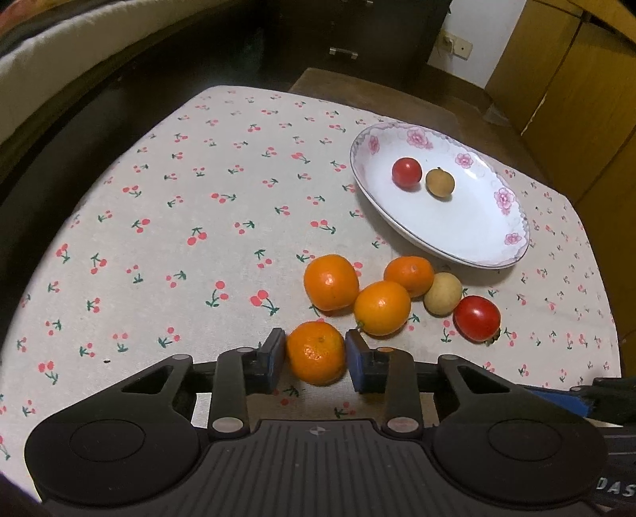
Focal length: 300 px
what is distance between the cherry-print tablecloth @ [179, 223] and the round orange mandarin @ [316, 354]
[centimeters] 14.2 centimeters.
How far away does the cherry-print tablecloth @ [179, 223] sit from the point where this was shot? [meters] 0.203 meters.
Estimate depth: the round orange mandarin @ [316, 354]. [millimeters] 140 millimeters.
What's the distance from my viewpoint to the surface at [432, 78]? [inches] 44.5 inches.
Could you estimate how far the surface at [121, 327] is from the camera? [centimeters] 15.4 centimeters.
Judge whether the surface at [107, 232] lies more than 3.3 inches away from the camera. Yes.
